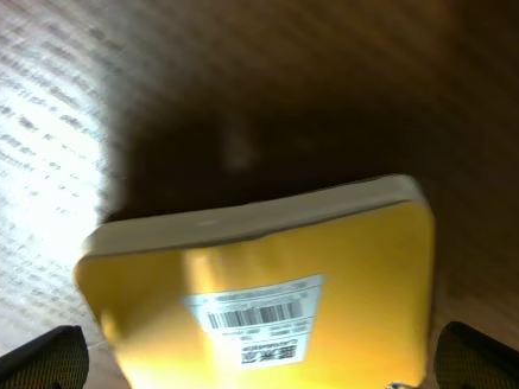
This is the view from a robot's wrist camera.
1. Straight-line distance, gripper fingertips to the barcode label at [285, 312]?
About 0.018 meters from the barcode label at [285, 312].
